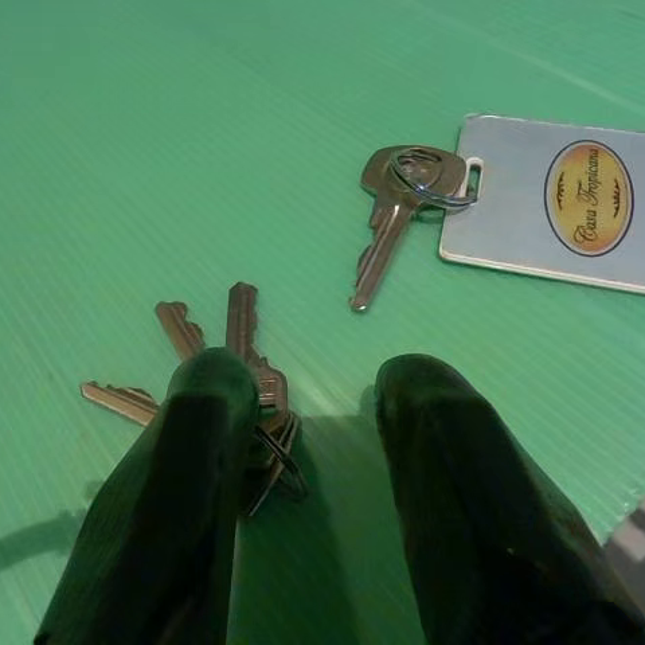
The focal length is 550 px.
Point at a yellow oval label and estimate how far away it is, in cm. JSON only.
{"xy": [587, 187], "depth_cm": 14.8}
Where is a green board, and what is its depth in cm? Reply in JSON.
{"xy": [62, 164], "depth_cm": 18.7}
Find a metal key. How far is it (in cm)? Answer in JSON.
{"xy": [409, 178], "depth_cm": 15.3}
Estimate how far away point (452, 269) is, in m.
0.145
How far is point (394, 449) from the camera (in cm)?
10.1
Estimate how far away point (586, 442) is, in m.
0.119
